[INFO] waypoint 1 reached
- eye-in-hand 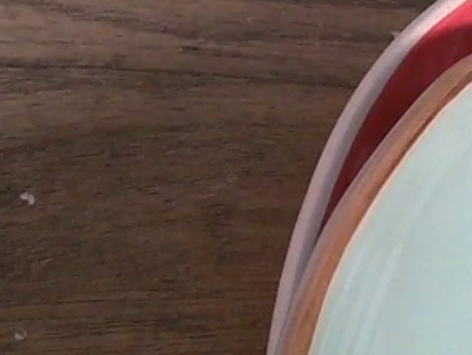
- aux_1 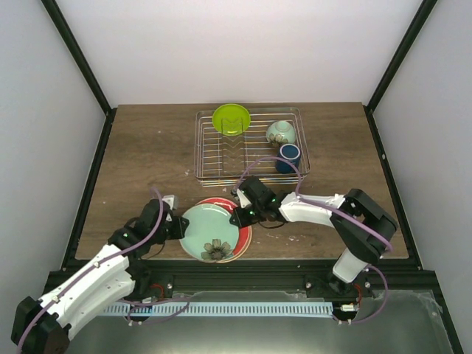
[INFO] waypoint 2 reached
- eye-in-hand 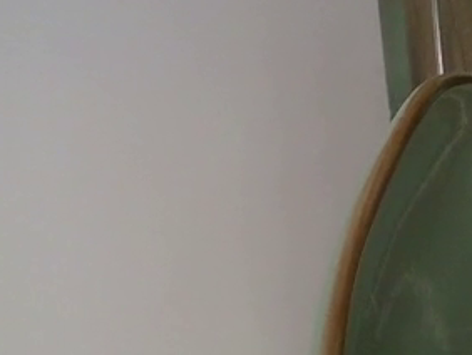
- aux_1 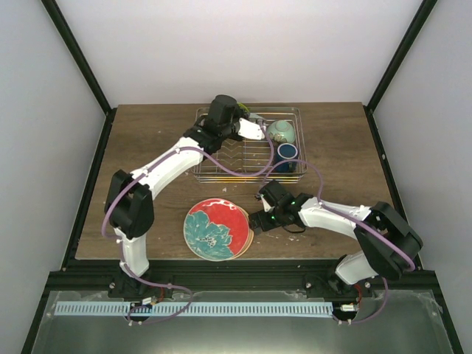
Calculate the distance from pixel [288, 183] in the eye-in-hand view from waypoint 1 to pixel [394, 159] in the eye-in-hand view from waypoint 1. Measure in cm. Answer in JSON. {"answer_cm": 7.1}
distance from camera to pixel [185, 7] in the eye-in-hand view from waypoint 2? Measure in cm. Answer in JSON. {"answer_cm": 43.3}
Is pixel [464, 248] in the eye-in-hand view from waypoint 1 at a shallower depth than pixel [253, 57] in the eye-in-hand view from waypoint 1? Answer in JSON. {"answer": true}
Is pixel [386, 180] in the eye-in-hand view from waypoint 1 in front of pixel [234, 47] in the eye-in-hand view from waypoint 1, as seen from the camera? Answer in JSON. {"answer": true}
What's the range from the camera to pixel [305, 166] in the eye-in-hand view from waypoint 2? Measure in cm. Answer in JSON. {"answer_cm": 44.6}
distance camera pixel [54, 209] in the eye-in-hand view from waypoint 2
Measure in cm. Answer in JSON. {"answer_cm": 38.5}
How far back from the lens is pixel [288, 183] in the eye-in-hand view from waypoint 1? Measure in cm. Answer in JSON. {"answer_cm": 16.9}
